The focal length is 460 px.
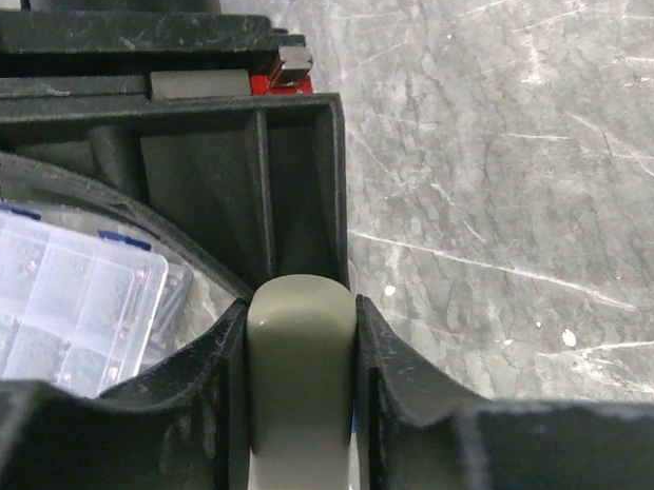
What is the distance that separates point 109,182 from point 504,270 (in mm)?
199

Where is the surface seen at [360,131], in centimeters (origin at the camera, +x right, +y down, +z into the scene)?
(2.1, -7.2, 29.0)

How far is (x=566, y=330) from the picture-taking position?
0.741 feet

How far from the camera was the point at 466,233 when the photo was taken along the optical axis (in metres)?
0.253

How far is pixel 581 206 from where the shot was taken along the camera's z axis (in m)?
0.235

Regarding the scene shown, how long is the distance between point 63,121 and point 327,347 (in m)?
0.082

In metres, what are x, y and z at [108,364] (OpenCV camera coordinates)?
(-0.135, 0.074, 0.279)

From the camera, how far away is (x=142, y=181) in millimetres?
120

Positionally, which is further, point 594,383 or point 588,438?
point 594,383

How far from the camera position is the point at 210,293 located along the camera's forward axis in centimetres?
30.7

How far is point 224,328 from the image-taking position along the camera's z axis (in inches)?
4.30

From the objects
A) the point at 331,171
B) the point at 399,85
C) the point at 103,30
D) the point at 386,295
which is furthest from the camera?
the point at 399,85

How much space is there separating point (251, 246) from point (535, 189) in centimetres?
17.7

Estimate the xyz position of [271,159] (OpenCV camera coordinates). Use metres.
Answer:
(-0.016, -0.025, 0.135)

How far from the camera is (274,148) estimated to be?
0.444 feet

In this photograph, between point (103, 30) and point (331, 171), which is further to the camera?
point (331, 171)

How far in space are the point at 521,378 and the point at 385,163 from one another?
0.143 m

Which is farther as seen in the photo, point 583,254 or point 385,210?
point 385,210

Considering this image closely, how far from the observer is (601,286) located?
0.224m

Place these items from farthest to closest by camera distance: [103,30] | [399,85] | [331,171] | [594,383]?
[399,85], [594,383], [331,171], [103,30]

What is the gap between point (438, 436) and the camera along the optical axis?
0.127 feet

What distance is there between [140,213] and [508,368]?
19.6cm

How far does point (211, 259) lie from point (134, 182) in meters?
0.028
